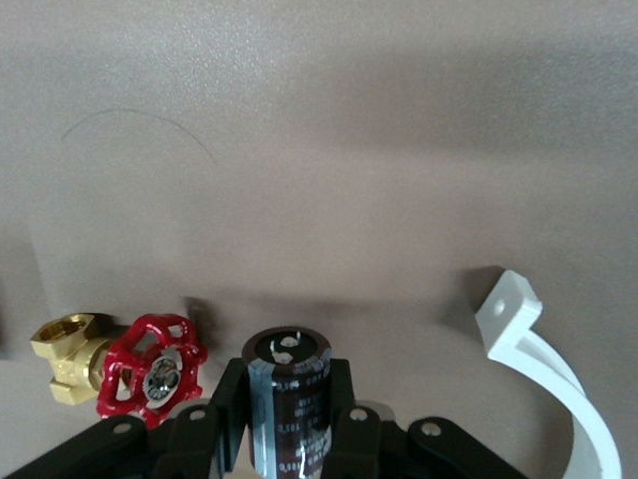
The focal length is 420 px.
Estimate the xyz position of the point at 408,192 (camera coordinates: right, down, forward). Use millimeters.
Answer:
(33, -17, 154)

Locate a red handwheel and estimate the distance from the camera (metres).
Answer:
(130, 365), 0.149 metres

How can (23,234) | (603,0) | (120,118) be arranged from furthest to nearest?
(23,234) → (120,118) → (603,0)

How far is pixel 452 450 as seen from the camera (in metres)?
0.101

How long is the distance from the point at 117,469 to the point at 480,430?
154 millimetres

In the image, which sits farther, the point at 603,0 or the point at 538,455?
the point at 538,455

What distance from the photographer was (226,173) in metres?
0.160

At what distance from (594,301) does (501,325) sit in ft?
0.149

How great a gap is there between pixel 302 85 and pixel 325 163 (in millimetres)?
29

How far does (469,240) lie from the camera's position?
158 millimetres

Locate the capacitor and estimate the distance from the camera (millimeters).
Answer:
[290,408], 129 millimeters

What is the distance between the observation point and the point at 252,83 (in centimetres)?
14.7

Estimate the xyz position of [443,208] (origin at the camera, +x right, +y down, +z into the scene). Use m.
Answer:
(0.046, -0.012, 0.155)

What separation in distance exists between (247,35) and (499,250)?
120 millimetres

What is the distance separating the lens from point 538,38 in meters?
0.131

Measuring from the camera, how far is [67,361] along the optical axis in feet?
0.579

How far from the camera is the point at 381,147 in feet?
0.491

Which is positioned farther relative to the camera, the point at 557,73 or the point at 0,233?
the point at 0,233

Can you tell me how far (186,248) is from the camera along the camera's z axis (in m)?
0.175
